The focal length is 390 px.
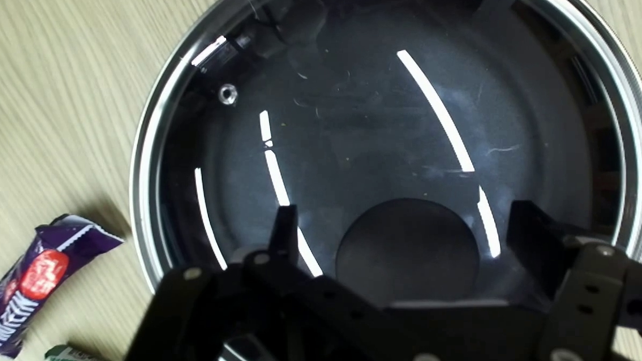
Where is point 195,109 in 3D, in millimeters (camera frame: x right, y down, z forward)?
(-75, -43, 235)

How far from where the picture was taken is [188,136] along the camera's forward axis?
0.24 meters

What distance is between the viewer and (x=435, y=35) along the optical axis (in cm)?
24.0

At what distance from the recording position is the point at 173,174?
9.30 inches

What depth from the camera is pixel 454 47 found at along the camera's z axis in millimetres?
242

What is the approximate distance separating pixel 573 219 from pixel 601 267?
17.0cm

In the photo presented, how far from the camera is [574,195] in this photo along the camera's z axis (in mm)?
243

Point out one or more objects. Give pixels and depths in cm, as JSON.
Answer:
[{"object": "knob", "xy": [407, 247], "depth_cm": 15.2}]

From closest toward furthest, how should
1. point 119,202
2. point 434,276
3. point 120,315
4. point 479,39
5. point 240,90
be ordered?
point 434,276 → point 479,39 → point 240,90 → point 119,202 → point 120,315

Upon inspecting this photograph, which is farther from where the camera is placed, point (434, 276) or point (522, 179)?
point (522, 179)

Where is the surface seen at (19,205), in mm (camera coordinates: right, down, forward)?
(-216, 18, 286)

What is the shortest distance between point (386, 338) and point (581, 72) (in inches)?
7.91

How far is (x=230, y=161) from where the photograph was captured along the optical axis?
0.27m

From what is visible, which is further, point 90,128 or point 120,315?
point 120,315

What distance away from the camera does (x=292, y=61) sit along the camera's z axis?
0.25 metres

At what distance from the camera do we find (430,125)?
0.26m

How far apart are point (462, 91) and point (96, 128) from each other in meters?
0.25

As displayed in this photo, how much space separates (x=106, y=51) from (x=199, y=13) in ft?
0.22
